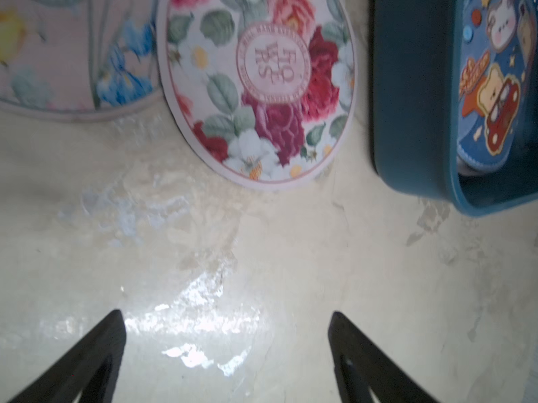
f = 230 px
For the teal storage box at [446, 108] to line up with the gripper, a person would need to move it in this view to the left.
Relative to the rose-printed coaster at [257, 63], the gripper is on the left.
Gripper direction (vertical, image) to get closer to the rose-printed coaster at [257, 63]: up.
